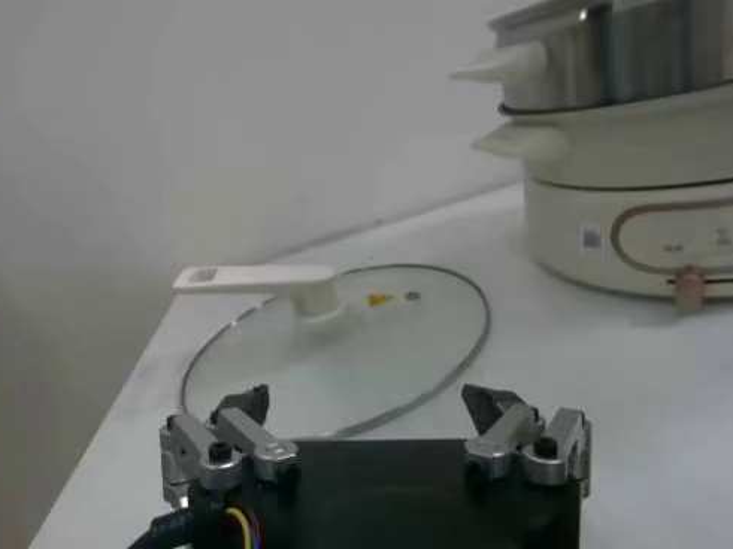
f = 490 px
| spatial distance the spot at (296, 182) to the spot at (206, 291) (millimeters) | 325 |
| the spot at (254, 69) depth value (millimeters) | 641 |
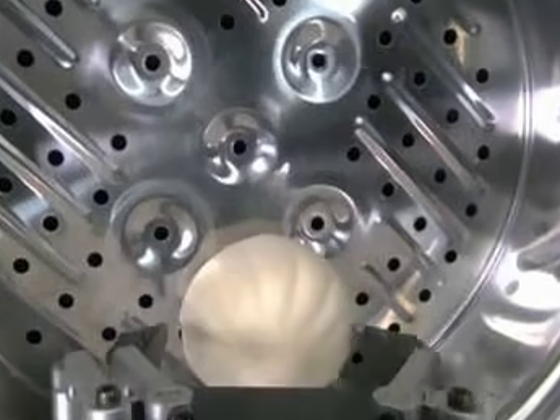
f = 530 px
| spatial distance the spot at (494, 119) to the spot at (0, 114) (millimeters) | 219 |
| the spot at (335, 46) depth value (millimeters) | 235 |
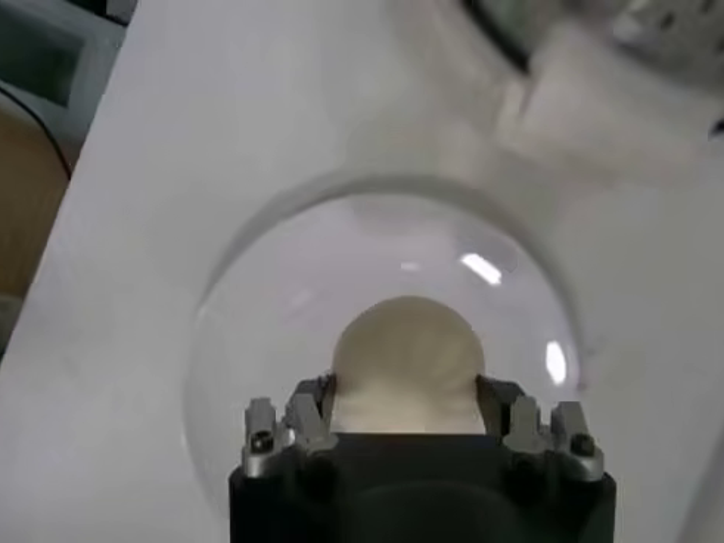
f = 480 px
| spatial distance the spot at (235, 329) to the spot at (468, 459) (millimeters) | 259 |
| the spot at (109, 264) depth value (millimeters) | 381 |
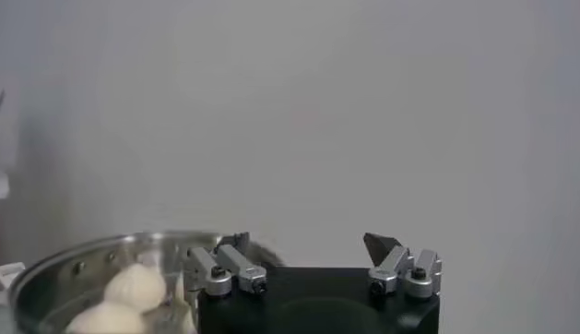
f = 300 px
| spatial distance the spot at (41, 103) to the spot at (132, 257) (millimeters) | 862 |
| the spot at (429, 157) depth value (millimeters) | 590 |
